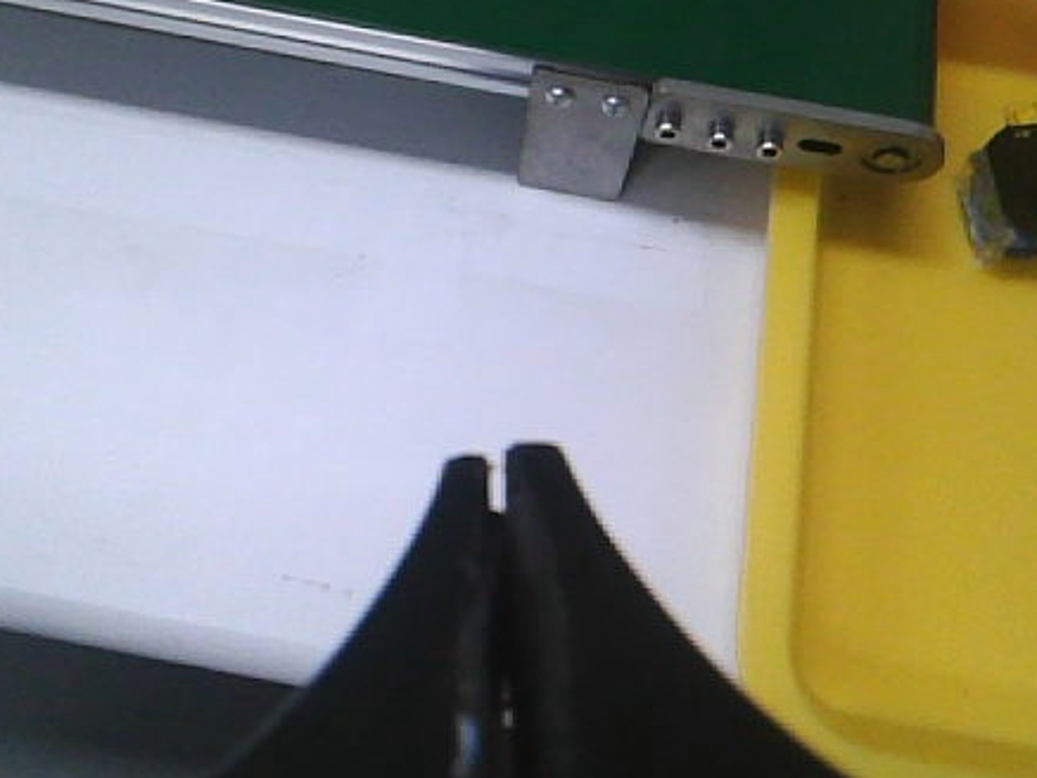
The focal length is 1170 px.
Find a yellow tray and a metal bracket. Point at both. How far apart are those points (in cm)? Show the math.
Yellow tray: at (1004, 570), depth: about 33.2 cm
Metal bracket: at (582, 119), depth: about 33.4 cm
Offset across the image: about 17.4 cm
Depth offset = 33.4 - 33.2 = 0.2 cm
Straight-line distance = sqrt(offset across the image^2 + depth offset^2) = sqrt(17.4^2 + 0.2^2) = 17.4 cm
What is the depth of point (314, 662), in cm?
31.7
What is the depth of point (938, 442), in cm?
34.7
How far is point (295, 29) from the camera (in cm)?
32.3
